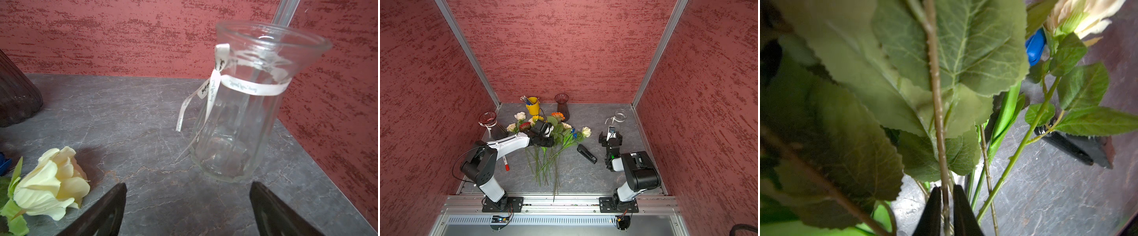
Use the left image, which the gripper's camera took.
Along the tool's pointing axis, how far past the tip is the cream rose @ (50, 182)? About 0.025 metres
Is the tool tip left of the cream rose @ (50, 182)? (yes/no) No
